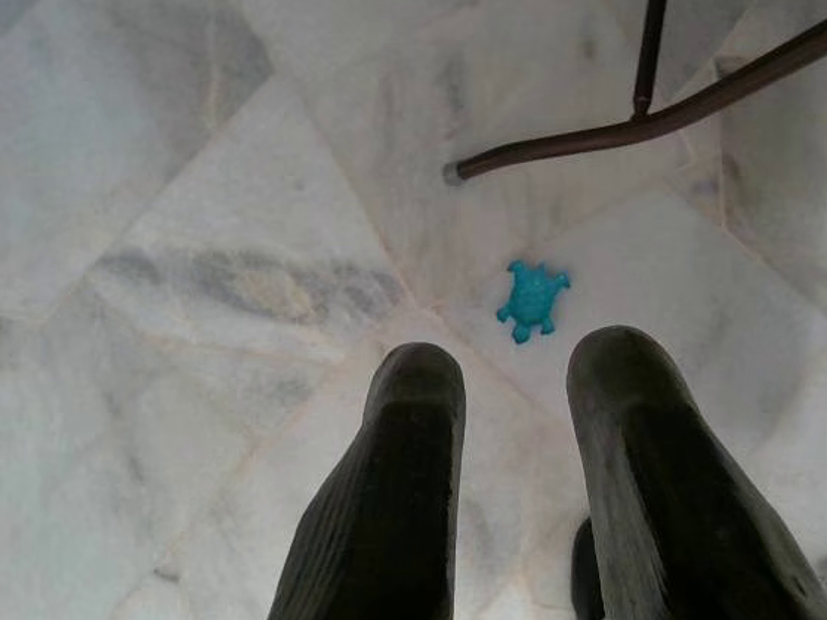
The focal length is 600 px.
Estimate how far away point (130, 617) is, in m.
0.628
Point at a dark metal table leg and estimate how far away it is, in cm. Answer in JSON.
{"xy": [666, 111], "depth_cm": 54.9}
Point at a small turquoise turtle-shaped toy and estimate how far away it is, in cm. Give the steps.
Location: (531, 298)
Opposite edges: (521, 343), (542, 263)
Apparent size = √((542 - 521)² + (343 - 263)²) = 83 px
Actual size ≈ 8.7 cm
Distance = focal length · actual size / apparent size = 600 · 8.7 / 83 = 62.9 cm
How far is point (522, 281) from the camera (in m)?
0.634
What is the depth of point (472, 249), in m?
0.644
